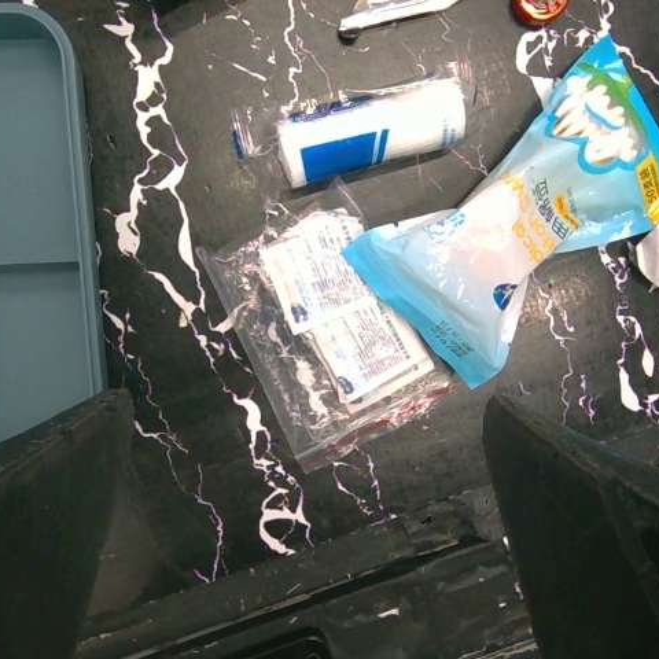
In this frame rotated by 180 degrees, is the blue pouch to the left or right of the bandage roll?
left
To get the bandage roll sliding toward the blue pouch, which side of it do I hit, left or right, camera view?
left
